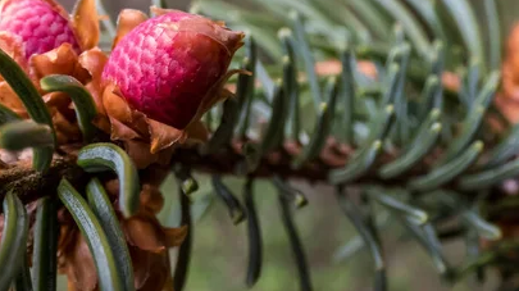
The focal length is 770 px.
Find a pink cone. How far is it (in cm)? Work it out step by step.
Location: (172, 66)
Edges: (119, 90), (240, 32)
Span in pixels = √((240 - 119)² + (90 - 32)²) = 134 px
Actual span ≈ 1.4 cm
Depth = focal length · actual span / span in pixels = 770 · 1.4 / 134 = 8.0 cm
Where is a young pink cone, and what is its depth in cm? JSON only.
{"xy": [41, 46], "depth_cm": 9.2}
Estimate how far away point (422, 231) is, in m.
0.116
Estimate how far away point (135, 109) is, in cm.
8.5
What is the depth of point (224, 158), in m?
0.103
